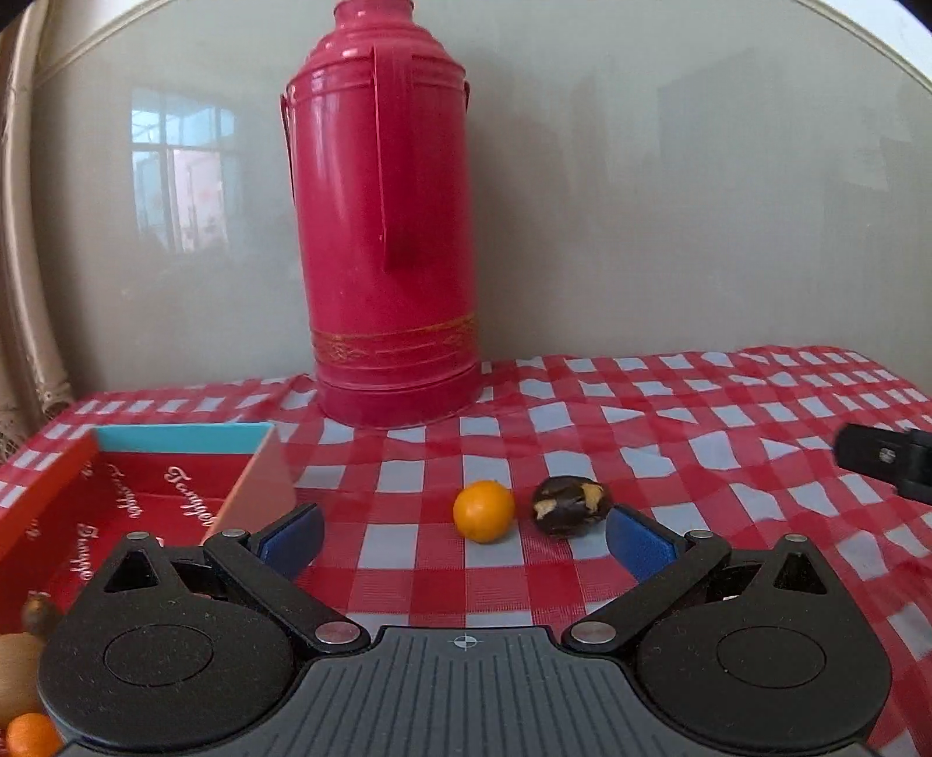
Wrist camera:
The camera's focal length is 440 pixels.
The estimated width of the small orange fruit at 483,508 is 3.2 centimeters.
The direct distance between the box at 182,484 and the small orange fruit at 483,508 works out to 20.9 centimeters.
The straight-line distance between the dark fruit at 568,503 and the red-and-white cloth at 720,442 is 15.7 centimeters.
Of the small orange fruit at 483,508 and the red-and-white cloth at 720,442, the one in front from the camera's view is the small orange fruit.
